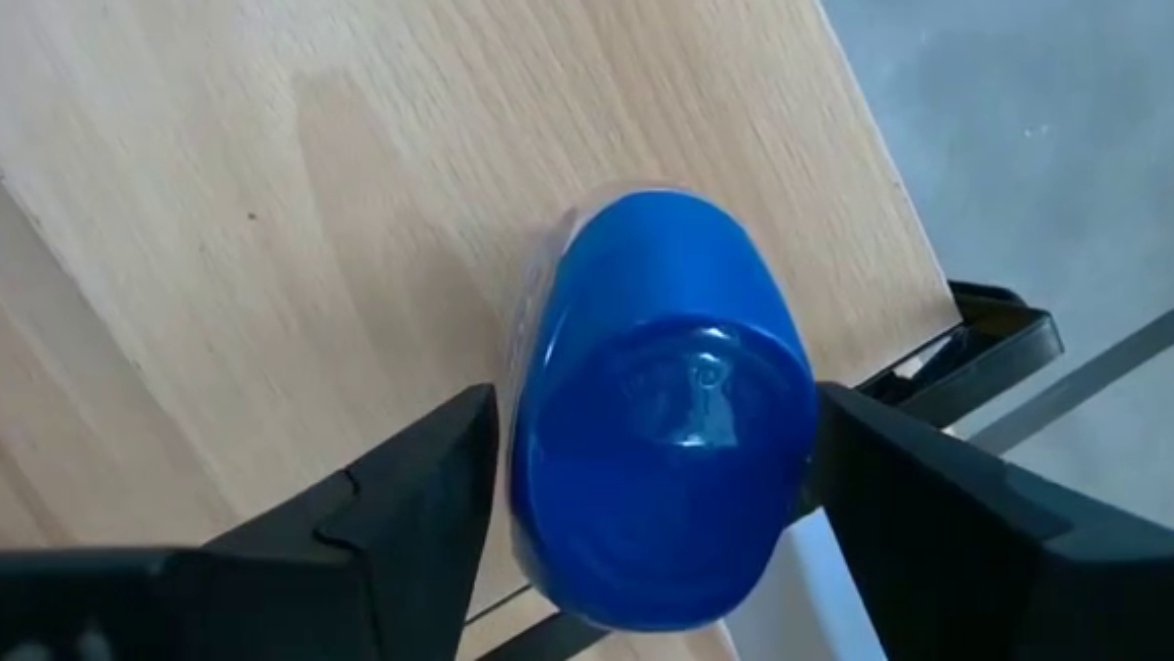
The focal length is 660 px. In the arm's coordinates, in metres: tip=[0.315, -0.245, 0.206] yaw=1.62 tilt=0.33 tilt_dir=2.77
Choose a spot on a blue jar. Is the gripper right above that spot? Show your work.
Blue jar: at (662, 408)
Spot straight below the gripper: (665, 407)
Gap right in the picture ~ -0.006 m
Gap up in the picture ~ 0.005 m
Picture right, in the arm's axes = (cos(yaw), sin(yaw)) = (cos(1.62), sin(1.62)) = (-0.049, 0.999)
Picture up, in the arm's axes = (-sin(yaw), cos(yaw)) = (-0.999, -0.049)
Move = gap right * picture right + gap up * picture up = -0.006 * (-0.049, 0.999) + 0.005 * (-0.999, -0.049) = (-0.005, -0.006) m
Target = tip + move = (0.315, -0.245) + (-0.005, -0.006) = (0.310, -0.251) m
Length of the move = sqrt((-0.005)**2 + (-0.006)**2) = 0.008 m
Lined up (within 0.02 m)? 0.008 < 0.02, so yes
